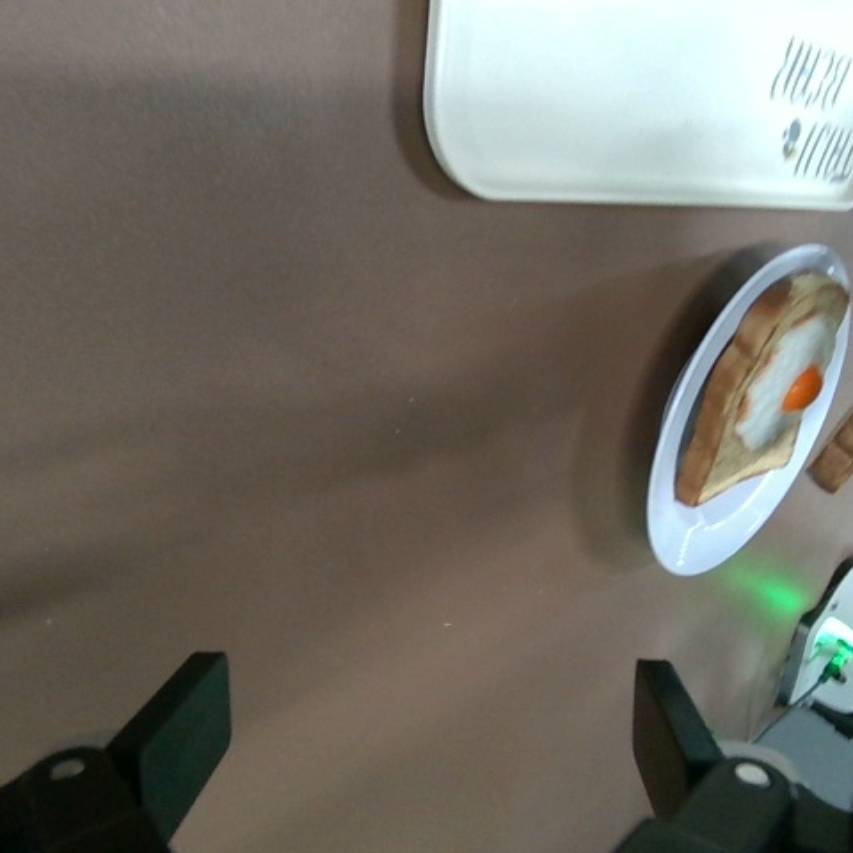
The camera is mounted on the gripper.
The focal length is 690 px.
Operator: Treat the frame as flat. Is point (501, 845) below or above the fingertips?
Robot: below
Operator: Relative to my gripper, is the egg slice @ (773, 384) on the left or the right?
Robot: right
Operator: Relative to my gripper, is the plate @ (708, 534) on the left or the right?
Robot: right
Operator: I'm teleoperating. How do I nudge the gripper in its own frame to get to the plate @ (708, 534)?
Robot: right: 16.4 centimeters; down: 3.0 centimeters; forward: 29.2 centimeters
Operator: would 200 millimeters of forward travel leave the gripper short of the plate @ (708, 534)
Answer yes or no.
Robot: yes
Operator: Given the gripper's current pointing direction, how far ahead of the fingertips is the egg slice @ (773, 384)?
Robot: ~23.5 centimeters
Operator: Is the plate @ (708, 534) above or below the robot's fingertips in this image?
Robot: above
